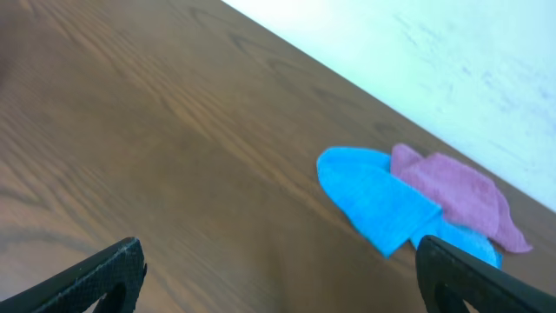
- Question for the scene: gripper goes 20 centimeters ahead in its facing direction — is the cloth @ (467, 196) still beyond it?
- yes
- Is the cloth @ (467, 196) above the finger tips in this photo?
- Yes.
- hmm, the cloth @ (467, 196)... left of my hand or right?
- I'd say right.
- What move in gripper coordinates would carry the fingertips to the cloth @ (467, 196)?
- Move 29.3 centimeters to the right, 16.4 centimeters down and 29.4 centimeters forward.
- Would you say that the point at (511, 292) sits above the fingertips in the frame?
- No.
